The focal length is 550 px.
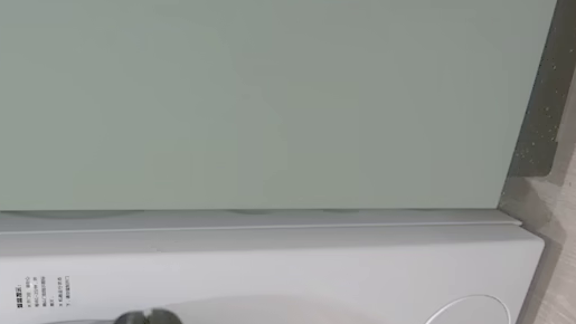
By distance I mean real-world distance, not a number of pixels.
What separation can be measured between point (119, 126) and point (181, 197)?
0.081 meters

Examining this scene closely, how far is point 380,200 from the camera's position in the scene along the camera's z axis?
54.6cm

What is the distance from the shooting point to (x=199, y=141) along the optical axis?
1.541ft

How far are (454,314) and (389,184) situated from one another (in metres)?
0.165

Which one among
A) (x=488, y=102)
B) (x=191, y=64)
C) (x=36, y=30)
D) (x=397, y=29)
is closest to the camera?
(x=36, y=30)

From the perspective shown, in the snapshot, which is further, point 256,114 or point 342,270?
point 342,270

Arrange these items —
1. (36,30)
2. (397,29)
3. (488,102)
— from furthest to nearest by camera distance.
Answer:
(488,102), (397,29), (36,30)

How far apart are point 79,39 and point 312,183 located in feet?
0.761

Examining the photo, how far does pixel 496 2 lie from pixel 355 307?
0.934 ft

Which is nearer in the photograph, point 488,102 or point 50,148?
point 50,148

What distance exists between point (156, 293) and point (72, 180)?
125 mm

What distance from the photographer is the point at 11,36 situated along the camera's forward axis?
15.68 inches

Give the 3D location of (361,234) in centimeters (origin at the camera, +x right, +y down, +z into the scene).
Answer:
(6.9, 6.9, 55.0)

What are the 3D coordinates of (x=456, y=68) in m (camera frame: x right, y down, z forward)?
(0.137, -0.074, 0.540)

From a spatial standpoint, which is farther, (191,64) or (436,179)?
(436,179)

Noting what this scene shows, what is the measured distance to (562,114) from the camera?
0.654 metres

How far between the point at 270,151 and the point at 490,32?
207 millimetres

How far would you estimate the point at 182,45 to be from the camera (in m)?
0.449

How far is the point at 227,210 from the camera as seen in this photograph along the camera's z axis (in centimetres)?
52.0

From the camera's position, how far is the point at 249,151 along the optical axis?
48.8 centimetres

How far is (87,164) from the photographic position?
43.8 cm

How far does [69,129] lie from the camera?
428mm

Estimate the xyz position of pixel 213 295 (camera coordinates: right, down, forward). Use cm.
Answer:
(-6.5, 12.0, 49.1)
